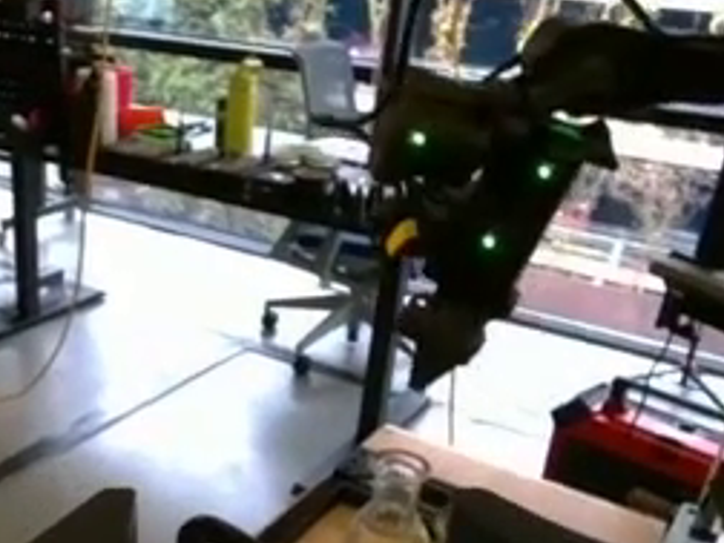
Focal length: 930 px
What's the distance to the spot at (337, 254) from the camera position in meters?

3.14

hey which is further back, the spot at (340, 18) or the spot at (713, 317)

spot at (340, 18)

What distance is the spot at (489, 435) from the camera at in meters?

2.84

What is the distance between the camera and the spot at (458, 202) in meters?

0.65

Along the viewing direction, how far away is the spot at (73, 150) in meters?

2.50

